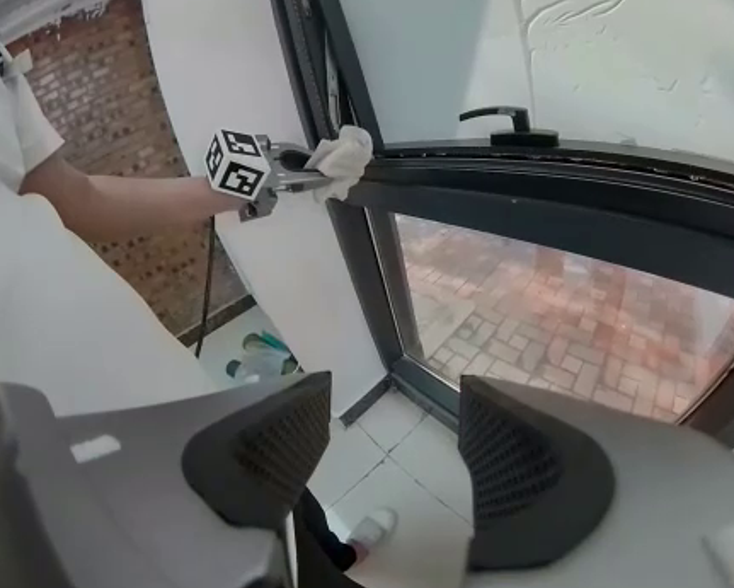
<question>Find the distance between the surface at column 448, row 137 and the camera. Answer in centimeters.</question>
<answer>42.5 cm</answer>
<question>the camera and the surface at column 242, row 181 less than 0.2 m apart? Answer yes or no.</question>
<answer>no</answer>
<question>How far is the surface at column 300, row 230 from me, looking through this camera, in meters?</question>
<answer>0.625 m</answer>
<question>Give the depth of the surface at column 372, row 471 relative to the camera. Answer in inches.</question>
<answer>34.4 in</answer>
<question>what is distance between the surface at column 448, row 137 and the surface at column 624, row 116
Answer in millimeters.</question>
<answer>307 mm</answer>
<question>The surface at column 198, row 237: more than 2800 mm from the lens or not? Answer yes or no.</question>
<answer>no</answer>
